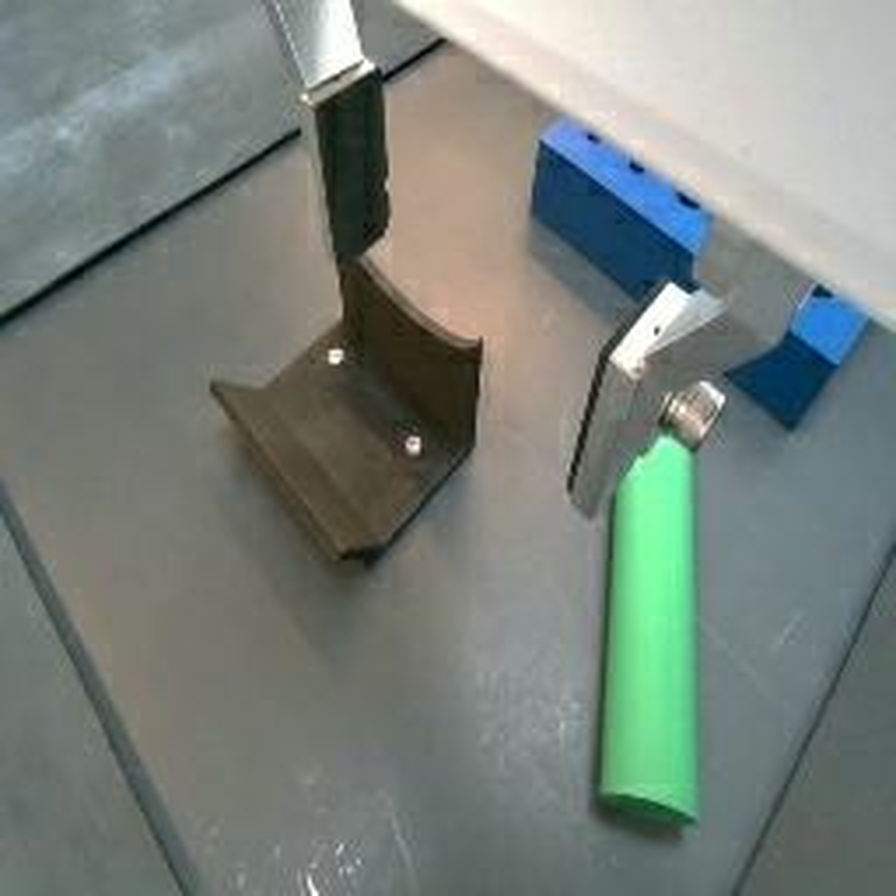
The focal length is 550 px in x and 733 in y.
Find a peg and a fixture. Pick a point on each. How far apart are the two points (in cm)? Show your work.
Peg: at (649, 649), depth ~ 26.1 cm
Fixture: at (351, 428), depth ~ 34.3 cm
Gap in the image plane ~ 17.5 cm
Depth gap = 34.3 - 26.1 = 8.2 cm
Total distance = sqrt(gap in the image plane**2 + depth gap**2) = sqrt(17.5**2 + 8.2**2) = 19.3 cm
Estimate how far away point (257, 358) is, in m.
0.376
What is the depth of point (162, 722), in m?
0.274
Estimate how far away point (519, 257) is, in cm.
42.1
